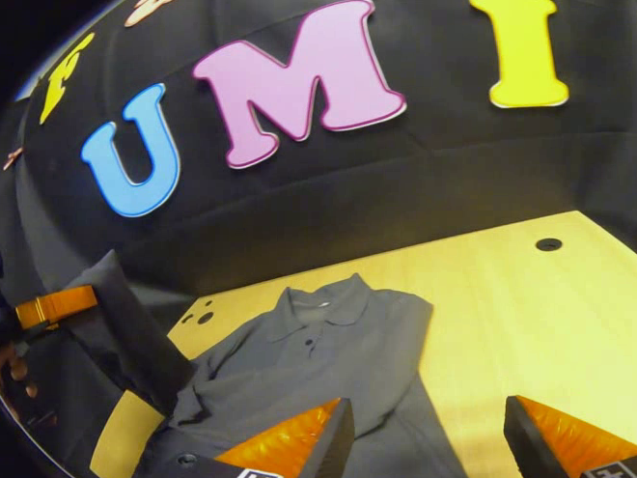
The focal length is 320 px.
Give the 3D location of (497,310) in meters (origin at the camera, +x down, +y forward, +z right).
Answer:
(0.111, 0.367, 0.244)

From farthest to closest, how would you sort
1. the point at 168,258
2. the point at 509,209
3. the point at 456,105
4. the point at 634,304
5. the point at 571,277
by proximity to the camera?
1. the point at 168,258
2. the point at 509,209
3. the point at 456,105
4. the point at 571,277
5. the point at 634,304

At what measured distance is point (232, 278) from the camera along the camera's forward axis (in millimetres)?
822

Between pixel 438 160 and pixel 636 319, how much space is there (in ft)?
1.50

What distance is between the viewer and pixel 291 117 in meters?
0.54

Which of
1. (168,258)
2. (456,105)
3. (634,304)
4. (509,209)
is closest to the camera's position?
(634,304)

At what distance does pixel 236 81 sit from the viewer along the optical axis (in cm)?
51.4

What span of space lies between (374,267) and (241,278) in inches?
14.54

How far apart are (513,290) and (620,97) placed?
20.71 inches

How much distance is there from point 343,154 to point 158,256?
0.59 m

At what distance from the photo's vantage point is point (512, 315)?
34.2 cm

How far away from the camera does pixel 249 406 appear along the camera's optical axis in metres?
0.40

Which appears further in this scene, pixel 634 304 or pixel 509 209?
pixel 509 209

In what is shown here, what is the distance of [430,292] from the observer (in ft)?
1.58

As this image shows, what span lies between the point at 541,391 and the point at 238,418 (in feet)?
1.31

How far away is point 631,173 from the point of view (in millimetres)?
404

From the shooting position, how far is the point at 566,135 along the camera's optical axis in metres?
0.44

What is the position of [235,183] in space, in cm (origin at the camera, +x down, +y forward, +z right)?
(-13.2, 64.2, -18.1)

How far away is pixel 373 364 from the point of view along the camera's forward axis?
0.36 m

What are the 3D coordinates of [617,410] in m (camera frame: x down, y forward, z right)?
(0.177, 0.138, 0.256)

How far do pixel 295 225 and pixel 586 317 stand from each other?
583mm

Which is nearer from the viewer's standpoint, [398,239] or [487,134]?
[487,134]

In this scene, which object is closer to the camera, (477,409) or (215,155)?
(477,409)
